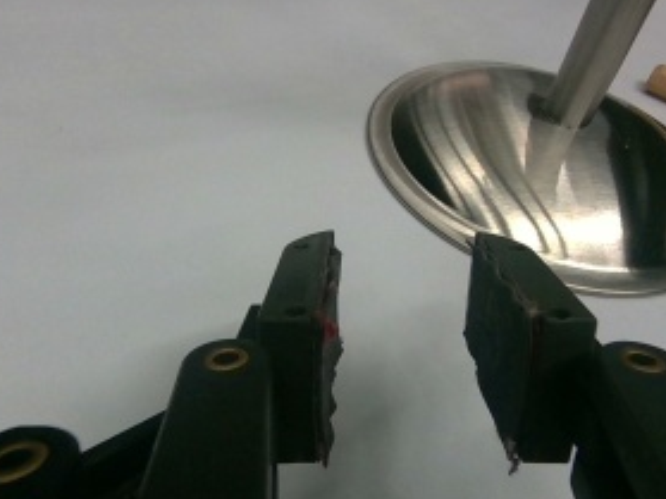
What depth does the camera see the spot at (256,115) at?
A. 34 cm B. 21 cm C. 8 cm D. 13 cm
=> B
In terms of depth, which comes first from the camera: the spot at (96,481) or the spot at (333,10)?
A. the spot at (333,10) B. the spot at (96,481)
=> B
What's farther from the viewpoint: the spot at (607,177) or the spot at (617,330)?
A. the spot at (607,177) B. the spot at (617,330)
=> A
Work out how far the spot at (325,201) is from the camera's viewpoint.
A. 66 cm B. 127 cm C. 34 cm D. 18 cm
=> D
Need depth of the spot at (624,345) from the camera.
A. 7 cm B. 15 cm C. 10 cm D. 5 cm
=> A
